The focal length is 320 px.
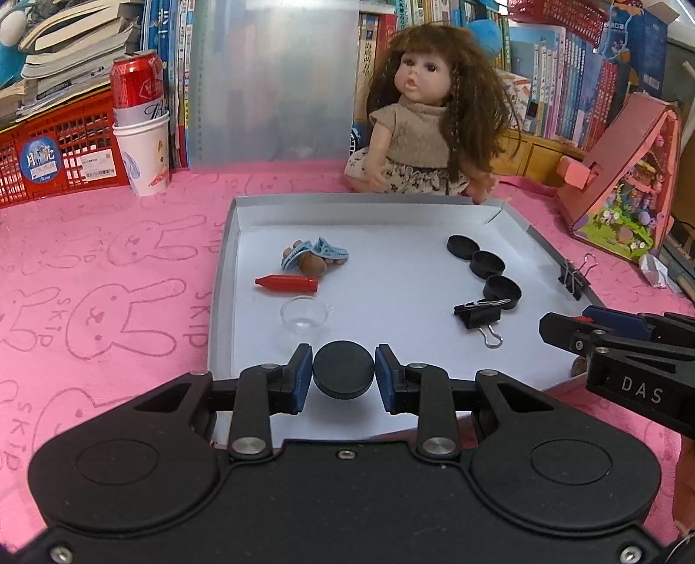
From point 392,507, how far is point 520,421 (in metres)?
0.038

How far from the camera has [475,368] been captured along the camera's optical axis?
201mm

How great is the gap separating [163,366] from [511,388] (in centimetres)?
19.2

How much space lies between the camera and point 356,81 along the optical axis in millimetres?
386

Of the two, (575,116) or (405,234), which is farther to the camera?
(575,116)

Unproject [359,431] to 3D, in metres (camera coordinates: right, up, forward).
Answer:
(0.007, -0.086, 0.162)

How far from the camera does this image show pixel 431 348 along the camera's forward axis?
21.2 centimetres

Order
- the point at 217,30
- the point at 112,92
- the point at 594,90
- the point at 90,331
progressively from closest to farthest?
the point at 90,331, the point at 112,92, the point at 217,30, the point at 594,90

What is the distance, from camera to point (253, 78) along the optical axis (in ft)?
1.199

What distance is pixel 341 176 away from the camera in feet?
1.365

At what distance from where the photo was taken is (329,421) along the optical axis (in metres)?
0.165

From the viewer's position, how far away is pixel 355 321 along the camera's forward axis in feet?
0.737

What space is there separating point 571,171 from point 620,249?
0.140 meters

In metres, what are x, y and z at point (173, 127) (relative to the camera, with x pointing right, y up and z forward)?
(-0.237, 0.201, 0.367)

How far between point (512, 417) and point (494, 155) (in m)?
0.410

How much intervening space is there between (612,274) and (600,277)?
0.125ft

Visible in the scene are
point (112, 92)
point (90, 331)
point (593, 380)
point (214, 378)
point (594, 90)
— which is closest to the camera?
point (593, 380)

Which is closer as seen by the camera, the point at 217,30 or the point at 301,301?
the point at 301,301

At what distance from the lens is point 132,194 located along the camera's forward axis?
354 millimetres

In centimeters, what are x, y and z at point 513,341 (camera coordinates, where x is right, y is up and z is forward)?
(12.7, -5.2, 22.1)

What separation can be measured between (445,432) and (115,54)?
48.7 cm

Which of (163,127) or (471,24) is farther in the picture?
(471,24)

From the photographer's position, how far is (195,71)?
0.336m
